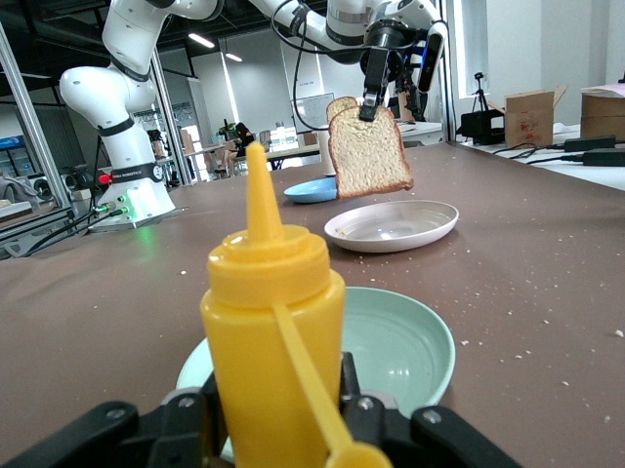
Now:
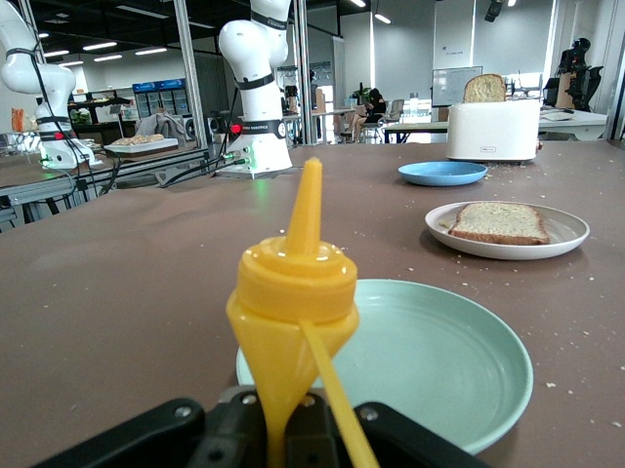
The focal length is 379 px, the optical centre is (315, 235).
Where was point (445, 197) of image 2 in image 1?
[334, 209]
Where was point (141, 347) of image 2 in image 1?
[48, 436]
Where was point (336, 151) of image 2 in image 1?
[217, 186]
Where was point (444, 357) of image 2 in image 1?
[375, 346]
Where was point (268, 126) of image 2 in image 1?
[141, 171]
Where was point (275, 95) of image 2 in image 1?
[142, 138]
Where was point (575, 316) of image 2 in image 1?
[466, 283]
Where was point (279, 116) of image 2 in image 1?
[152, 159]
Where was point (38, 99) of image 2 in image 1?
out of view
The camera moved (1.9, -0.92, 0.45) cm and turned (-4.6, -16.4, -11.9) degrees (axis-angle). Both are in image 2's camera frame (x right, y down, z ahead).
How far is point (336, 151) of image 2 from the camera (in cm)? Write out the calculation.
In image 1: (217, 186)
Lens distortion: small
Without the rotation = (217, 186) rotated by (4.6, 16.4, 11.9) degrees = (341, 149)
Shift in x = 341 - 336 = 5 px, too small to triangulate
Depth ≈ 148.6 cm
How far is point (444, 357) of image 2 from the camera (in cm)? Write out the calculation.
In image 1: (375, 346)
Lens distortion: small
Without the rotation = (375, 346) rotated by (4.6, 16.4, 11.9) degrees = (468, 344)
Shift in x = 468 - 444 = 24 px
Pixels from centre = 468 - 315 = 153 px
Depth = (focal length × move right - pixels from centre × move ahead) / shift = (379 × 1.9 - 153 × 0.45) / 24 = (720.1 - 68.85) / 24 = 651.25 / 24 = 27.1 cm
